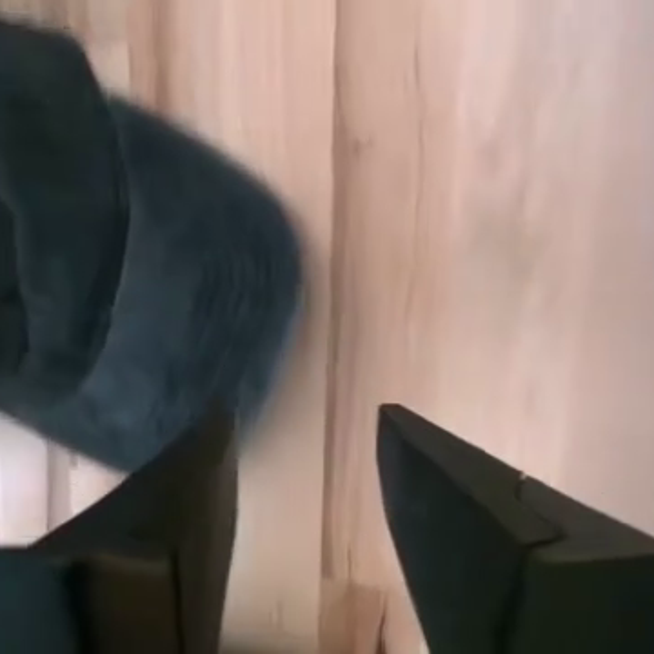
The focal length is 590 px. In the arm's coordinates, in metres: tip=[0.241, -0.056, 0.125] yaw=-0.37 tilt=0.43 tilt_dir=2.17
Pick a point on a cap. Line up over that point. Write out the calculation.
Cap: pixel (99, 289)
Spot straight below the gripper: (407, 340)
Error right in the image ≈ -0.115 m
Error up in the image ≈ 0.022 m
Image right, in the arm's axes = (cos(yaw), sin(yaw)) = (cos(-0.37), sin(-0.37)) = (0.932, -0.362)
Image up, in the arm's axes = (-sin(yaw), cos(yaw)) = (0.362, 0.932)
Move = error right × image right + error up × image up = -0.115 × (0.932, -0.362) + 0.022 × (0.362, 0.932) = (-0.099, 0.062) m
Goal = tip + move = (0.241, -0.056) + (-0.099, 0.062) = (0.142, 0.006) m
Distance to move = √((-0.099)² + 0.062²) = 0.117 m
Lined up already (within 0.02 m)? 0.117 ≥ 0.02, so no
